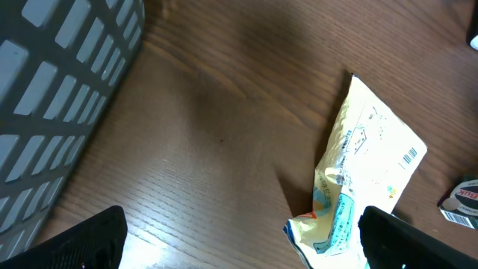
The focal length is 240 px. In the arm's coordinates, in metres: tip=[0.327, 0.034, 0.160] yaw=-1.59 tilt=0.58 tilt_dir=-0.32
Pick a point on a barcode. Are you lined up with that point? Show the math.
Barcode: pixel (457, 219)
Spot straight below the gripper: (208, 180)
Error right in the picture ≈ 0.314 m
Error up in the picture ≈ -0.050 m
Picture right, in the arm's axes = (cos(yaw), sin(yaw)) = (cos(-1.59), sin(-1.59)) = (-0.019, -1.000)
Picture up, in the arm's axes = (-sin(yaw), cos(yaw)) = (1.000, -0.019)
Move = error right · picture right + error up · picture up = 0.314 · (-0.019, -1.000) + (-0.050) · (1.000, -0.019) = (-0.056, -0.313) m
Goal = tip + move = (0.327, 0.034) + (-0.056, -0.313) = (0.271, -0.279) m
Distance to move = √((-0.056)² + (-0.313)²) = 0.318 m
Lined up (within 0.02 m)? 0.318 ≥ 0.02, so no
